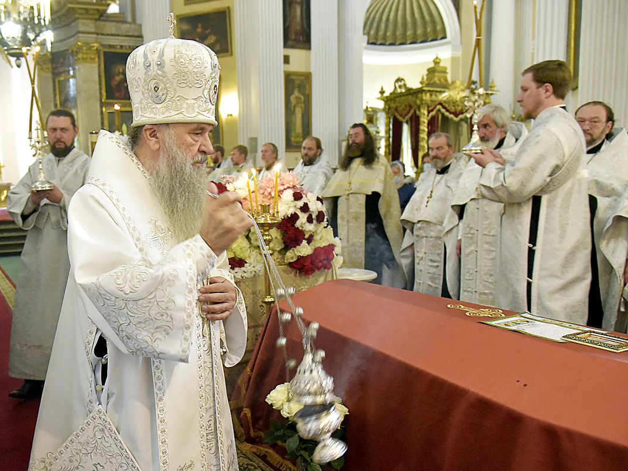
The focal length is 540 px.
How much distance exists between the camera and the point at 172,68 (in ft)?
5.44

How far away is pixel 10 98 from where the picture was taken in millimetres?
18967

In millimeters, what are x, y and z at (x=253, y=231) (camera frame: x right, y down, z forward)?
(-358, -23, 3199)

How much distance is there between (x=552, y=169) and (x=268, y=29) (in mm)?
9734

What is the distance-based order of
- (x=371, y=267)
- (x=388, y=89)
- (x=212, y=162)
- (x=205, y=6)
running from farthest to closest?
(x=388, y=89)
(x=205, y=6)
(x=212, y=162)
(x=371, y=267)

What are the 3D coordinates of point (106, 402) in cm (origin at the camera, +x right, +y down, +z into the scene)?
(-60, 48, 155)

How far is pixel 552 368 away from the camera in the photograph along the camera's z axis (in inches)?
61.7

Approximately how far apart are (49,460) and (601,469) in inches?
59.5

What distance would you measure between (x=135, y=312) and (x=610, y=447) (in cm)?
117

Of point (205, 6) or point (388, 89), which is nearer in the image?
point (205, 6)

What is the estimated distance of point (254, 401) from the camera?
2.62 m

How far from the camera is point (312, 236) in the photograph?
3350 millimetres

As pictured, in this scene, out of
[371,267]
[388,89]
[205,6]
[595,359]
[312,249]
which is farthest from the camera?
[388,89]

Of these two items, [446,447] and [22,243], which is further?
[22,243]

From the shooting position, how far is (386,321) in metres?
2.15

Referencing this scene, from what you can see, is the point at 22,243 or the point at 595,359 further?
the point at 22,243

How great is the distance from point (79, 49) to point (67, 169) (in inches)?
442

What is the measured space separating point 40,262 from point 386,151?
1393cm

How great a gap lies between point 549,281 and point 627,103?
2898mm

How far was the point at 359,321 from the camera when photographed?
2.21 meters

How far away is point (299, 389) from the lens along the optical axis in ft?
5.04

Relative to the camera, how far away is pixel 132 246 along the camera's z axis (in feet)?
4.79

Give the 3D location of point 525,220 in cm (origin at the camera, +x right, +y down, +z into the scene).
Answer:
(137, -10, 355)
